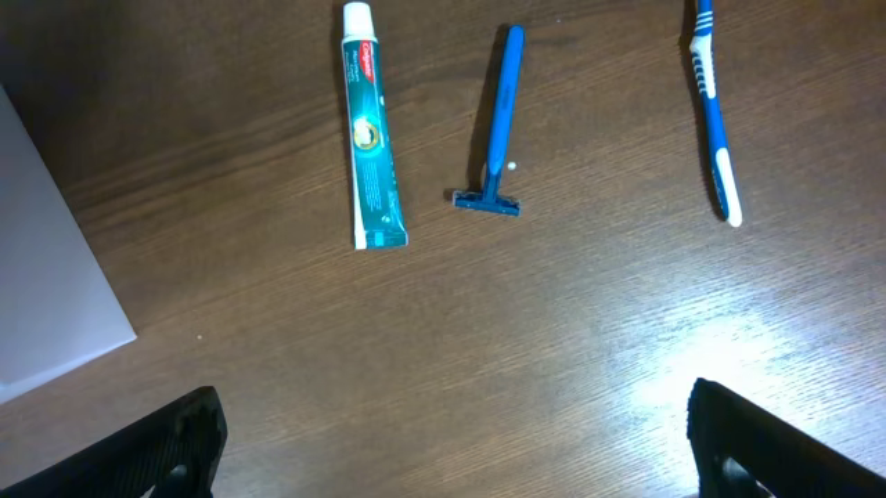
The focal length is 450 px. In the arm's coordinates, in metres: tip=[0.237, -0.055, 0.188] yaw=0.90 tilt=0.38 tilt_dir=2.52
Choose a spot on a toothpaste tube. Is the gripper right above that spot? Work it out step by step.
Toothpaste tube: at (380, 227)
Where the gripper would land: (446, 286)
Gap right in the picture ≈ -0.042 m
Gap up in the picture ≈ 0.038 m
Picture right, in the arm's axes = (cos(yaw), sin(yaw)) = (cos(0.90), sin(0.90)) = (0.622, 0.783)
Picture up, in the arm's axes = (-sin(yaw), cos(yaw)) = (-0.783, 0.622)
Move = gap right × picture right + gap up × picture up = -0.042 × (0.622, 0.783) + 0.038 × (-0.783, 0.622) = (-0.056, -0.009) m
New position = tip + move = (0.237, -0.055) + (-0.056, -0.009) = (0.181, -0.064) m
Distance to move = √((-0.056)² + (-0.009)²) = 0.057 m
Lined up (within 0.02 m)? 0.057 ≥ 0.02, so no
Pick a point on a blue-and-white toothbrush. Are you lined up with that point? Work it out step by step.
Blue-and-white toothbrush: at (702, 53)
Where the gripper would land: (446, 286)
Gap right in the picture ≈ 0.154 m
Gap up in the picture ≈ 0.145 m
Picture right, in the arm's axes = (cos(yaw), sin(yaw)) = (cos(0.90), sin(0.90)) = (0.622, 0.783)
Picture up, in the arm's axes = (-sin(yaw), cos(yaw)) = (-0.783, 0.622)
Move = gap right × picture right + gap up × picture up = 0.154 × (0.622, 0.783) + 0.145 × (-0.783, 0.622) = (-0.018, 0.211) m
New position = tip + move = (0.237, -0.055) + (-0.018, 0.211) = (0.219, 0.156) m
Distance to move = √((-0.018)² + 0.211²) = 0.212 m
Lined up (within 0.02 m)? 0.212 ≥ 0.02, so no
